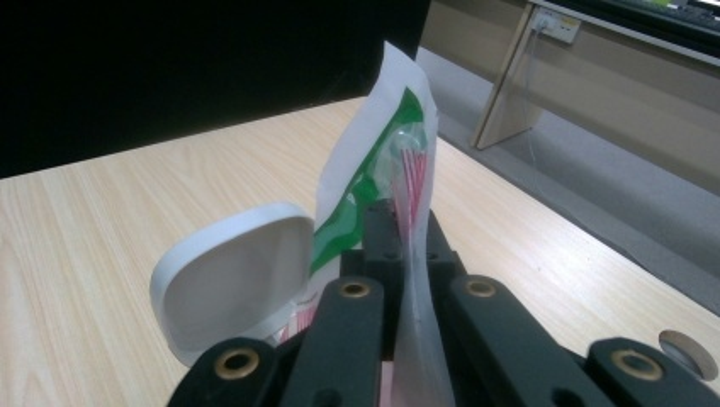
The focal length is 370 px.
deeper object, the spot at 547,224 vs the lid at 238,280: The spot at 547,224
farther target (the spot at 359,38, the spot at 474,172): The spot at 359,38
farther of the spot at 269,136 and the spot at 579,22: The spot at 579,22
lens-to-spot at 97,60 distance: 0.528 m
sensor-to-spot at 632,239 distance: 1.521 m
